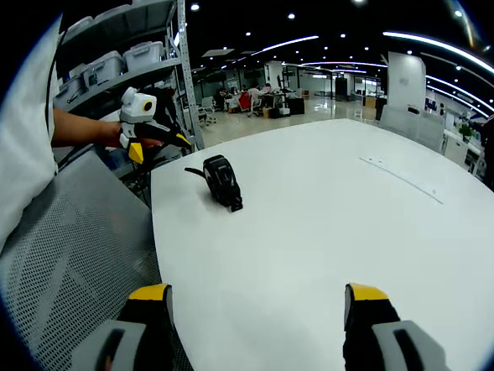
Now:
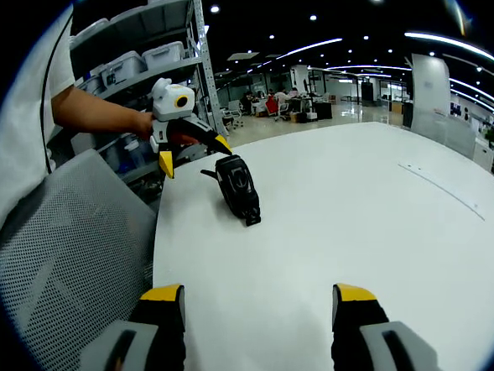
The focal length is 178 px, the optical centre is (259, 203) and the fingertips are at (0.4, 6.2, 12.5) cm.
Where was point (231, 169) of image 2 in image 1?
[218, 167]
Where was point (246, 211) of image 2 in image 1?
[230, 200]
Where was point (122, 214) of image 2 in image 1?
[124, 210]
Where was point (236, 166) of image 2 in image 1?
[221, 164]
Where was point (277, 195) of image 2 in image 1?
[256, 189]
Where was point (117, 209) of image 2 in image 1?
[116, 207]
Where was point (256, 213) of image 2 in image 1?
[238, 201]
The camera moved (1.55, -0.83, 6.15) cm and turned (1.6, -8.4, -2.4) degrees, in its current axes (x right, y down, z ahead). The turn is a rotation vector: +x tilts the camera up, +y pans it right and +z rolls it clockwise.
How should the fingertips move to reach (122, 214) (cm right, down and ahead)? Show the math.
Same point in image 1: (124, 210)
Lens distortion: noticeable, but triangulation still works here
Without the rotation = (124, 210) rotated by (-1.6, 8.4, 2.4) degrees = (161, 209)
Shift in x = 161 - 122 = 39 px
Pixels from centre = 161 - 259 = -98 px
Depth = (focal length × move right - pixels from centre × move ahead) / shift = (178 × 1.55 - (-98) × 6.15) / 39 = (275.9 - (-602.7)) / 39 = 878.6 / 39 = 22.5 cm
Right of the camera ≈ -22.4 cm
Down from the camera ≈ 1.8 cm
Offset = (right, down, depth) - fingertips = (-22.4, 1.8, 22.5) - (0.4, 6.2, 12.5) = (-22.8, -4.4, 10.0) cm
Between the fingers? no
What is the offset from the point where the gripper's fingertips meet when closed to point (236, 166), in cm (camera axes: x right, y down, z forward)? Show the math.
Same point in image 1: (221, 164)
Lens distortion: small
Without the rotation = (221, 164) rotated by (-1.6, 8.4, 2.4) degrees = (249, 169)
Shift in x = 249 - 236 = 13 px
Pixels from centre = 249 - 259 = -10 px
Depth = (focal length × move right - pixels from centre × move ahead) / shift = (178 × 1.55 - (-10) × 6.15) / 13 = (275.9 - (-61.5)) / 13 = 337.4 / 13 = 26.0 cm
Right of the camera ≈ -3.5 cm
Down from the camera ≈ -5.5 cm
Offset = (right, down, depth) - fingertips = (-3.5, -5.5, 26.0) - (0.4, 6.2, 12.5) = (-3.9, -11.7, 13.5) cm
Between the fingers? no
